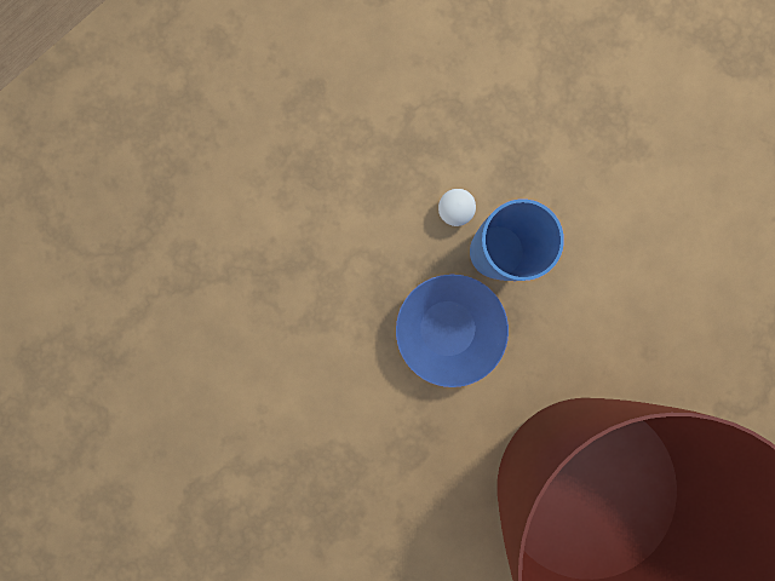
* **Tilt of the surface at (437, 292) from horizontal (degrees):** 50
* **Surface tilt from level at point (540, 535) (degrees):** 0
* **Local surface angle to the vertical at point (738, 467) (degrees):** 8
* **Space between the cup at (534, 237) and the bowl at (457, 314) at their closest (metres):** 0.010
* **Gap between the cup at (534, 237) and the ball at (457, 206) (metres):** 0.013
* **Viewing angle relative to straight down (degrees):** 1
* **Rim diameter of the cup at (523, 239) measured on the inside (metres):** 0.068
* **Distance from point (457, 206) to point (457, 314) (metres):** 0.118
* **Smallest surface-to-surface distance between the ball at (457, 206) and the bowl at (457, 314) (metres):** 0.055
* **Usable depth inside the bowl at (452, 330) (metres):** 0.033
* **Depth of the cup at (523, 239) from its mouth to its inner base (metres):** 0.090
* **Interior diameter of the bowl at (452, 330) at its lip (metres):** 0.114
